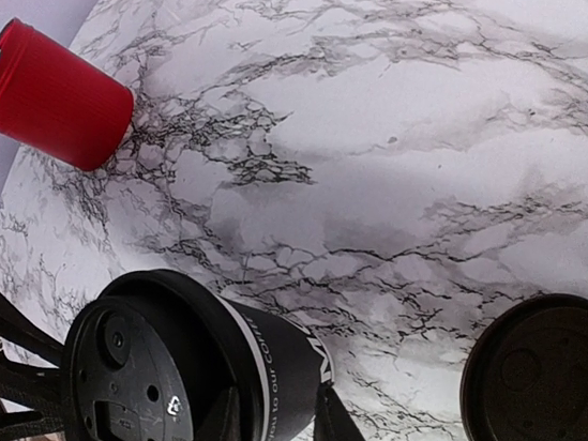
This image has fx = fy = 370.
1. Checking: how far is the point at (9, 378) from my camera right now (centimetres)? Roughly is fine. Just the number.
10
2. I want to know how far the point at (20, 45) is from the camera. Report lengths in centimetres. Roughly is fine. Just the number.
23
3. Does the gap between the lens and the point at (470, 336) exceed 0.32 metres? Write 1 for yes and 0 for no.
0
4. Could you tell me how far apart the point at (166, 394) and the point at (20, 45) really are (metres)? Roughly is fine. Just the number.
0.31
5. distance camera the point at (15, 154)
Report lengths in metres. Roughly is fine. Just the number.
0.51
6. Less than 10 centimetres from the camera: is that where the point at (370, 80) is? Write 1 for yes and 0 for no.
0
